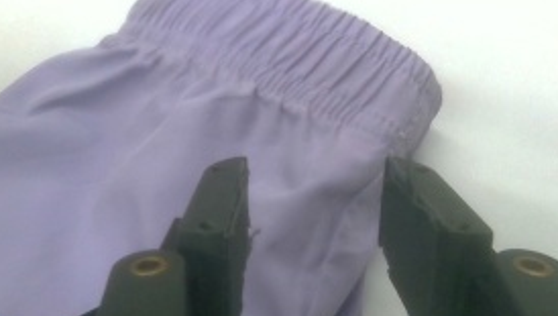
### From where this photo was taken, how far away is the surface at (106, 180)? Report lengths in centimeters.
around 16.2 centimeters

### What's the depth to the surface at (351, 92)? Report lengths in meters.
around 0.156 meters

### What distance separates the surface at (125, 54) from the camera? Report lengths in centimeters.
around 18.1 centimeters

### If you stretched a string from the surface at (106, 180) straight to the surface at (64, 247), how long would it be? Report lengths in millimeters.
around 27 millimeters

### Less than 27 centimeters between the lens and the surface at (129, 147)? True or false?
true

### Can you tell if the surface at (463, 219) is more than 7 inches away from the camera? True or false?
false

